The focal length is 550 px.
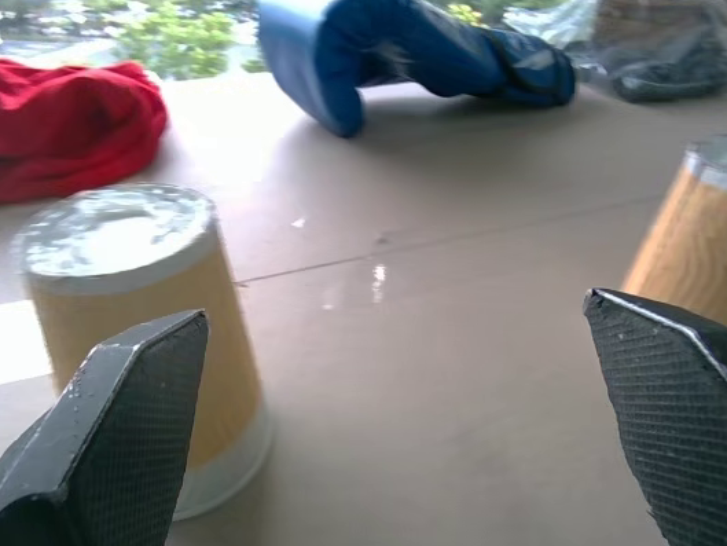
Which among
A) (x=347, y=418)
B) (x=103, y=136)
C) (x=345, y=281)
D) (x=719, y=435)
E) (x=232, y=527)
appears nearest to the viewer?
(x=719, y=435)

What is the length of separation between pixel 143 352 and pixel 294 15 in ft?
1.231

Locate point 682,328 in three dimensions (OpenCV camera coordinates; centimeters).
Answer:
(4.5, 0.8, 7.6)

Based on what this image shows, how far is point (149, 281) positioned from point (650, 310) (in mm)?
116

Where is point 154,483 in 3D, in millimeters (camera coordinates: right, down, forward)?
(-29, 30, 74)

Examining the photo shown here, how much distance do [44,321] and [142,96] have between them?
1.029 ft

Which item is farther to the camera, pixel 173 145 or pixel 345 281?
pixel 173 145

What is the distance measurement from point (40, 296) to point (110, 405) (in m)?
0.095

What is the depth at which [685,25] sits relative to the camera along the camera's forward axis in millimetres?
524

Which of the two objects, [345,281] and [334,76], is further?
[334,76]

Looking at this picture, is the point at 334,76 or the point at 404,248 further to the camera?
the point at 334,76

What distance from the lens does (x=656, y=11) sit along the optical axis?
534 mm

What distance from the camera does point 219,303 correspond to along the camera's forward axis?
0.159 meters

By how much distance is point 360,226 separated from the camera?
0.314 metres

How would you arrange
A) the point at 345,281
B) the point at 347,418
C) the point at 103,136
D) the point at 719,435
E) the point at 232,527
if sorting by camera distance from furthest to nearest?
the point at 103,136 → the point at 345,281 → the point at 347,418 → the point at 232,527 → the point at 719,435

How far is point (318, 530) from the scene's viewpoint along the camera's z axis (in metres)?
0.156

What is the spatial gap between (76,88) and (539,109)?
0.380 metres

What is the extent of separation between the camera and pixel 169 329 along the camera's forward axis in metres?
0.086

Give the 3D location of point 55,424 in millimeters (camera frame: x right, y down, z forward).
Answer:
(-36, 18, 62)

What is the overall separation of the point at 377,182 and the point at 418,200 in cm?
4.0

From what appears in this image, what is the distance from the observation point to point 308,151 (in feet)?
1.382

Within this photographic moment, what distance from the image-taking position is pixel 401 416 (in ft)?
0.639

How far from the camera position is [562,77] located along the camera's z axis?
19.63 inches
